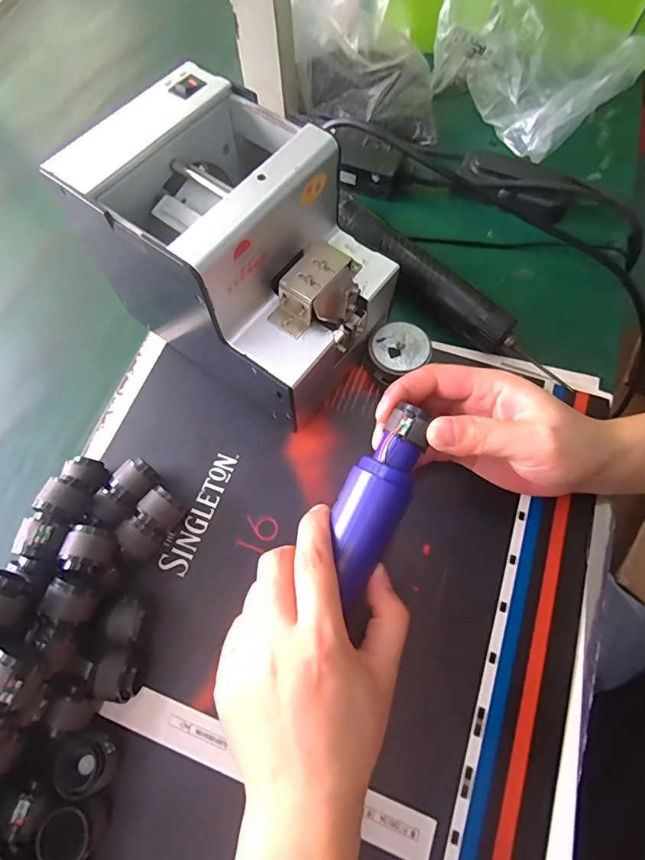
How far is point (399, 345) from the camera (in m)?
0.34
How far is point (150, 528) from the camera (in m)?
0.29
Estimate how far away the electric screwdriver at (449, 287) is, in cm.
37.7
